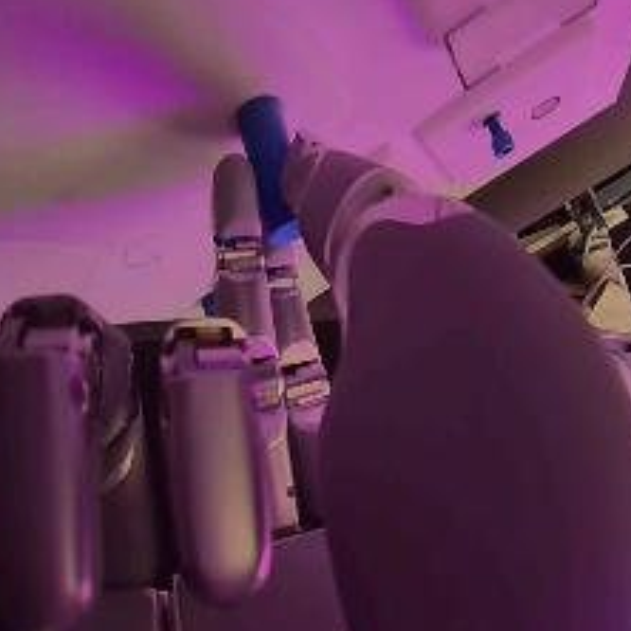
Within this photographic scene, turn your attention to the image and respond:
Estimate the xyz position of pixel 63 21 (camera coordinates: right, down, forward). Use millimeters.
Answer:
(-68, -60, 78)

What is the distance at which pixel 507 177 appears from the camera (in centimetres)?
34.1

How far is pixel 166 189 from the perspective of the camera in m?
0.161

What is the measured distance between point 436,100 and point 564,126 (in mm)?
170

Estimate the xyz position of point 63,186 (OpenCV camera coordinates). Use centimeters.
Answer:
(-9.8, -3.8, 12.8)

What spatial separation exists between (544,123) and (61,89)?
0.962 feet

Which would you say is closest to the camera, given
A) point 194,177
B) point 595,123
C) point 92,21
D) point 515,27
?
point 92,21

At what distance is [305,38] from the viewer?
0.120 meters

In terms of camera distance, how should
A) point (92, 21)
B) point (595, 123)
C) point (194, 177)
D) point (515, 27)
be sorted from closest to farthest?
point (92, 21), point (515, 27), point (194, 177), point (595, 123)

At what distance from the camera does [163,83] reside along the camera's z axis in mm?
113

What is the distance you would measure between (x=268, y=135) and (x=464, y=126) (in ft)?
0.438

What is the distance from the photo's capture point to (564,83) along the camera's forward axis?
191 mm

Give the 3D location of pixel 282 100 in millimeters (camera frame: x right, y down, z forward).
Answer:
(-14, -68, 144)

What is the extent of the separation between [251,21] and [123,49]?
40mm

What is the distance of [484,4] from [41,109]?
0.477 ft

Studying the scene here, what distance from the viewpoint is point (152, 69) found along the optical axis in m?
0.106

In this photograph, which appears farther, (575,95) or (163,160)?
(575,95)

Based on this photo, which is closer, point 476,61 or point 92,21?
point 92,21

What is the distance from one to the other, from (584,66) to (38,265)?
0.322m

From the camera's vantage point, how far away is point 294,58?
12.6cm

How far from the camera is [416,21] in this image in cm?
12.7

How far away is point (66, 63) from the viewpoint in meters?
0.089

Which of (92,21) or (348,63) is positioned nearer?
(92,21)
